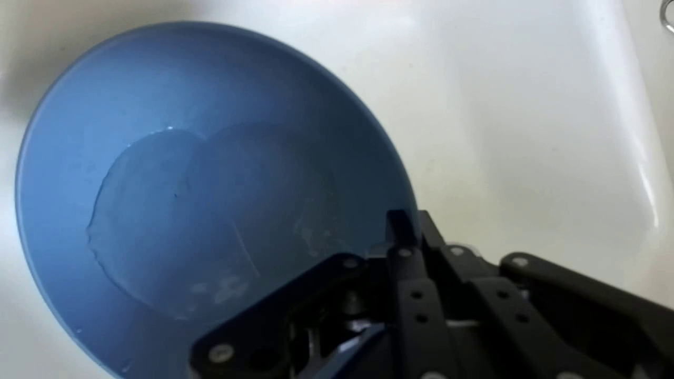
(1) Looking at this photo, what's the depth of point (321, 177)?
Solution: 20.0 centimetres
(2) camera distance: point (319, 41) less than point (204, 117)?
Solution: no
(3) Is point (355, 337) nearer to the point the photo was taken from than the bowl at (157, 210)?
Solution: yes
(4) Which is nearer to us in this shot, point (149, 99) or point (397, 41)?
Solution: point (149, 99)
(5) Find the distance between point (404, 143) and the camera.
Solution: 48.9 centimetres
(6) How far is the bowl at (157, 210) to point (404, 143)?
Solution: 34.5 centimetres
